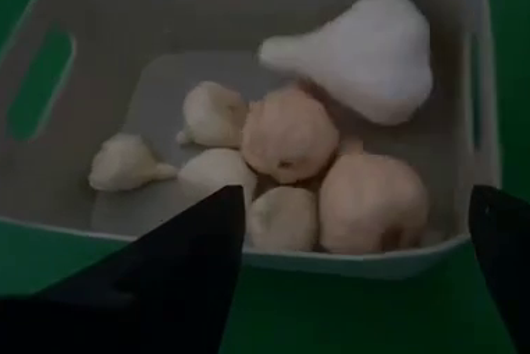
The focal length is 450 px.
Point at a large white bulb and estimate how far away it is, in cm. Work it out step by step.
Position in the image: (358, 52)
Edge pixels: (333, 19), (381, 125)
Apparent span = √((381 - 333)² + (125 - 19)²) = 116 px
Real span ≈ 5.5 cm
Distance from the camera = focal length × real span / apparent span = 450 × 5.5 / 116 = 21.3 cm
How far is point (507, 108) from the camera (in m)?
0.237
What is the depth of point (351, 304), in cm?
20.2
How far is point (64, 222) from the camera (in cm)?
21.9
